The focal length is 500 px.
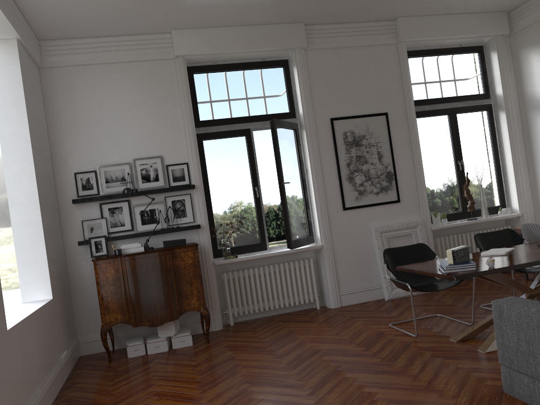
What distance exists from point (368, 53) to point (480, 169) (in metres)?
2.60

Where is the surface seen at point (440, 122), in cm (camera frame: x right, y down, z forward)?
(266, -125, 779)

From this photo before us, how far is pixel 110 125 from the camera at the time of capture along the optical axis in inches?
252

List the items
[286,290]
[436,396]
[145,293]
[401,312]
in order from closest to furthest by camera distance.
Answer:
[436,396] → [145,293] → [401,312] → [286,290]

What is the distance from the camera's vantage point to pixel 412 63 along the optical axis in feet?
25.4

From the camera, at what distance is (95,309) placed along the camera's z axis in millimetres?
6250

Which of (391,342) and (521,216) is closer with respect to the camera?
(391,342)

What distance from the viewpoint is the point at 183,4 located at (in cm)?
582

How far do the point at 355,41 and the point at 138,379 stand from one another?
5.32 m

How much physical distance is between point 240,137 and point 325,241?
191 centimetres

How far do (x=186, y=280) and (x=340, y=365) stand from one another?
2.22 meters

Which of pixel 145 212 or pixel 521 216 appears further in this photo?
pixel 521 216

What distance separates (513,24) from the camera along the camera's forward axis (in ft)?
25.1

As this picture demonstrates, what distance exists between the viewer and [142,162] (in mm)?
6433

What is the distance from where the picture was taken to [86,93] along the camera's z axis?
20.8 feet

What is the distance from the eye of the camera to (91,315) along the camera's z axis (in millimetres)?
6235

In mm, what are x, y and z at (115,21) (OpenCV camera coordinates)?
(-1857, -2182, 5996)

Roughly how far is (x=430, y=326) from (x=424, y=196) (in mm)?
2498

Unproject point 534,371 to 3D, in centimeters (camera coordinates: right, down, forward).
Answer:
(167, 107, 314)

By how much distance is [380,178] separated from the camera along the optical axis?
7.20m

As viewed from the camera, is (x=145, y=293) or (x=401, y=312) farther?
(x=401, y=312)

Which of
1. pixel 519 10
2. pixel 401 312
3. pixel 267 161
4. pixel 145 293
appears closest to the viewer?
pixel 145 293

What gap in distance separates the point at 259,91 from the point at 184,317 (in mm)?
3322
